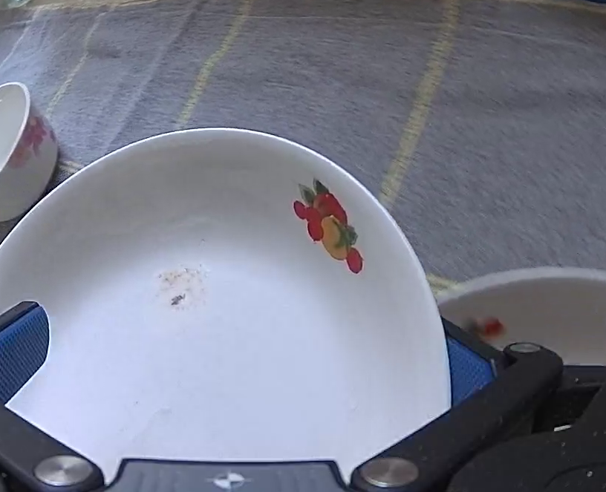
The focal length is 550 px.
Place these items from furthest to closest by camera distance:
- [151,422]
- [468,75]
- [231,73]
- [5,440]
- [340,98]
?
[231,73]
[340,98]
[468,75]
[151,422]
[5,440]

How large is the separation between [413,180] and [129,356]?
0.495 ft

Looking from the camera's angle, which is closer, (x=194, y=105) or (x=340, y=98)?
(x=340, y=98)

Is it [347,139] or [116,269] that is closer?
[116,269]

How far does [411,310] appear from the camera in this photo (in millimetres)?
123

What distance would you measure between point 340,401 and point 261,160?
2.74 inches

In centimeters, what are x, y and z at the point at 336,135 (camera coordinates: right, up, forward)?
(1.8, 5.7, 28.2)

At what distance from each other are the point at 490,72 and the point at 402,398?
191 millimetres

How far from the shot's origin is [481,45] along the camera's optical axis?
26.3 centimetres

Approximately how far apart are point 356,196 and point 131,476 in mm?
95

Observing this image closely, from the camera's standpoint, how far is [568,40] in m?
0.241

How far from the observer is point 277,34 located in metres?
0.328

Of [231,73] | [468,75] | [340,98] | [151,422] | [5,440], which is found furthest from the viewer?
[231,73]

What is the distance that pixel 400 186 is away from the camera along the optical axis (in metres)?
0.255

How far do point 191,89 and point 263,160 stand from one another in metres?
0.211

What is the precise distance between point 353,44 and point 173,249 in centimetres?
18.7

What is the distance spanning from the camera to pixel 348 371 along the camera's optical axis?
0.141 meters

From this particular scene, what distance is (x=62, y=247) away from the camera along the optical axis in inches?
6.83

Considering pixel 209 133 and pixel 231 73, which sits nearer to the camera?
pixel 209 133

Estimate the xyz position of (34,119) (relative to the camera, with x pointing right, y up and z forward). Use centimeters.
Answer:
(-18.2, 8.3, 33.8)

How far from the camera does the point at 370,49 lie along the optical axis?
0.966ft

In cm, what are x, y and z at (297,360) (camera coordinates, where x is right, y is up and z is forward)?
(-0.1, -3.1, 15.0)

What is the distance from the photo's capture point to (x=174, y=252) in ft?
0.562
